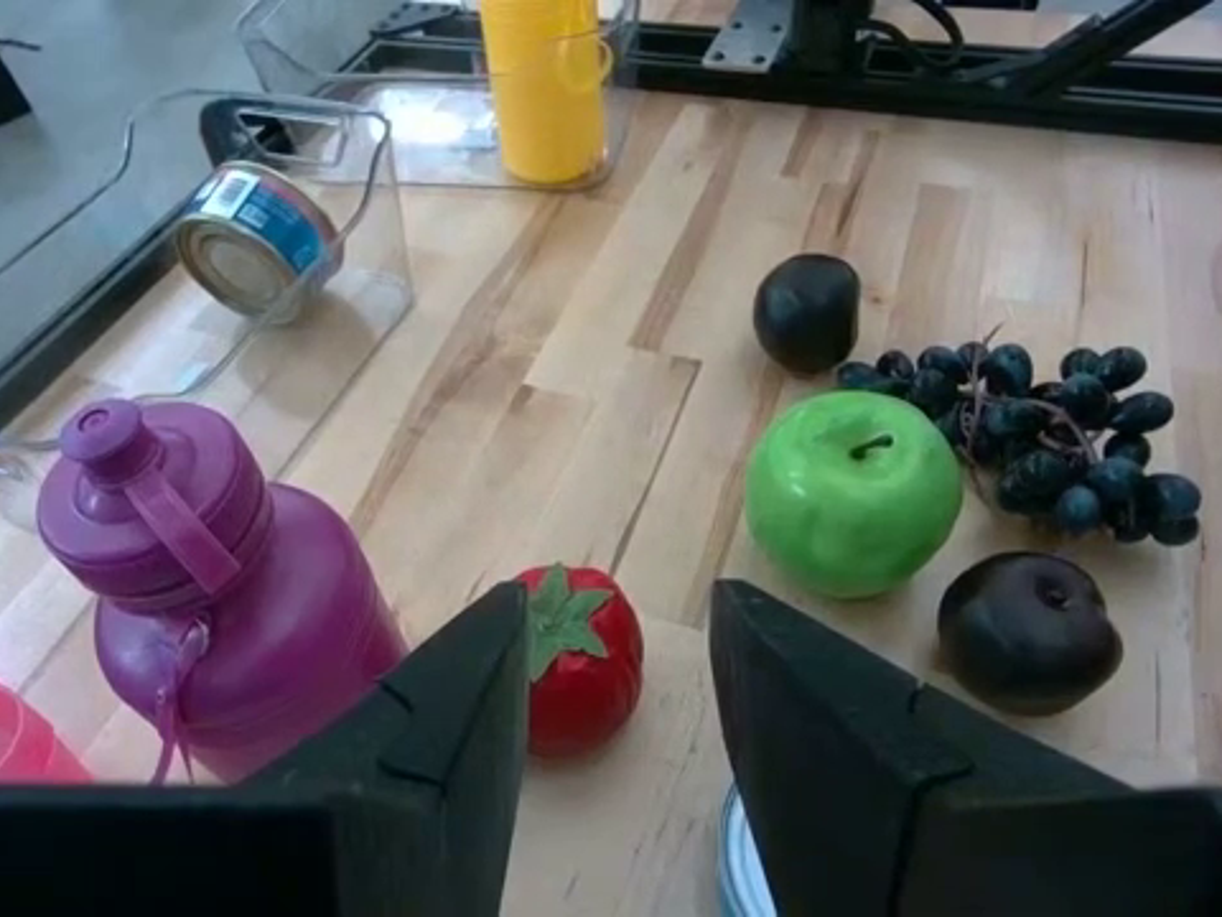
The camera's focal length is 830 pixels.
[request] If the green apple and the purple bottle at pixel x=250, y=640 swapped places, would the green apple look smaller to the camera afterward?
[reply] no
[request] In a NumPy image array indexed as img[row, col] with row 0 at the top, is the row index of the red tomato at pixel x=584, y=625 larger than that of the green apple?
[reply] yes
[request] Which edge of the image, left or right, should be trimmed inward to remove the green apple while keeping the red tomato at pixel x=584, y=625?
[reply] right
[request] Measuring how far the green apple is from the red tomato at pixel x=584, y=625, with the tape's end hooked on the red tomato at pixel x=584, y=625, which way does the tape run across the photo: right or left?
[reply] right
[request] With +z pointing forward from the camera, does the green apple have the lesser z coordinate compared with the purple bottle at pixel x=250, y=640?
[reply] no
